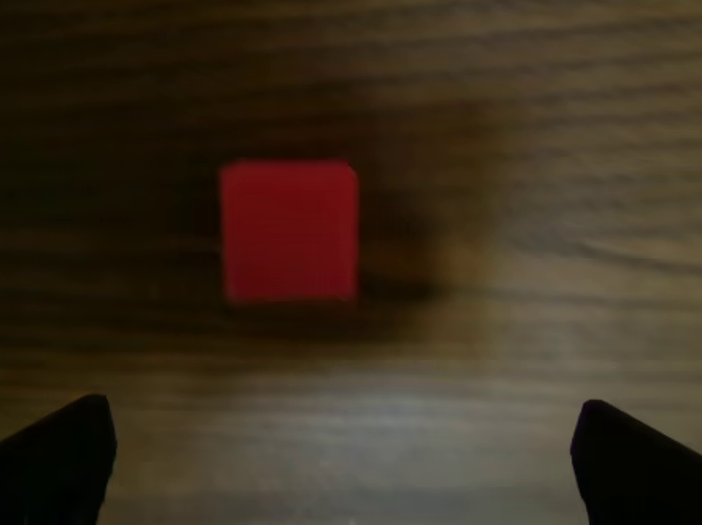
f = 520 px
side-to-side offset of the red cube from fingertips
Give it in cm.

For the red cube: 1.2 centimetres left.

Tell me whether the red cube is above or below the gripper axis in the wrist view, and how far. Give it in cm.

Move 2.9 centimetres up.

How far must I push the gripper forward so the fingertips line up with the red cube in cm?

That'd be 2.6 centimetres.

